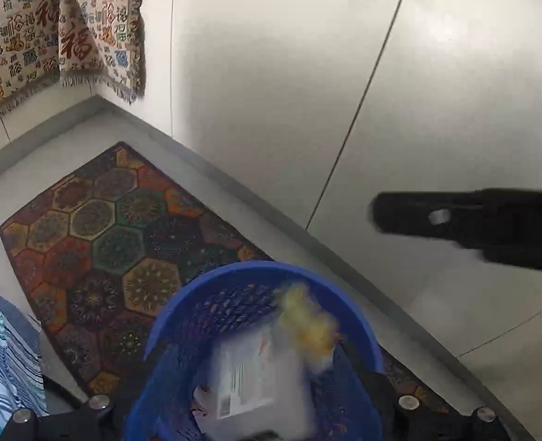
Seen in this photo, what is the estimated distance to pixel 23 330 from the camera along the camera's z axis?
10.67 inches

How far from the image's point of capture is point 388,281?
0.48 metres

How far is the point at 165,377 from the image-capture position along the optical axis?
92mm

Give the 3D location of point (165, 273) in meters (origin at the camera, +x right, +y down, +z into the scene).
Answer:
(-0.210, 0.102, 0.533)

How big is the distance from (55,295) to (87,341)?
128 millimetres

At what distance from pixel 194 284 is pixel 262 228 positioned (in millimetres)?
399

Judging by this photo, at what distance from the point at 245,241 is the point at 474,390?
0.65 metres

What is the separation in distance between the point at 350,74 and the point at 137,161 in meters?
0.62

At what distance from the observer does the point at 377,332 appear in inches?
21.26

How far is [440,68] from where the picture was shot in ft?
0.81

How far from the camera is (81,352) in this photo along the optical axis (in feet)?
1.28

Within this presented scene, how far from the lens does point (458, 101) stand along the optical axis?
0.25 meters

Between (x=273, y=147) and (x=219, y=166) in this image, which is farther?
(x=219, y=166)

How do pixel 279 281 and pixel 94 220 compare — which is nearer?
pixel 279 281

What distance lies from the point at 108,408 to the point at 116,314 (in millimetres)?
479

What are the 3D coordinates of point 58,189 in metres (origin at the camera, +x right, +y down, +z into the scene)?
(-0.566, -0.107, 0.613)

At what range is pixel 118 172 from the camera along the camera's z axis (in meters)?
0.69

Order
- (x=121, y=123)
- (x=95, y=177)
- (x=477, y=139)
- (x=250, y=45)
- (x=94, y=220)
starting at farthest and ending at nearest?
1. (x=121, y=123)
2. (x=95, y=177)
3. (x=94, y=220)
4. (x=250, y=45)
5. (x=477, y=139)

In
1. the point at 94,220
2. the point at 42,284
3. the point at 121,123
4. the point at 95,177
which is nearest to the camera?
the point at 42,284

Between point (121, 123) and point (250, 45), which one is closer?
point (250, 45)

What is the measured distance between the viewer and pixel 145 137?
2.637 ft

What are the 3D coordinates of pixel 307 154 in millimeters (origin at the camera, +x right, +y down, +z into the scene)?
(58, -106, 447)

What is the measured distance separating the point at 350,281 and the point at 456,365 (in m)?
0.31
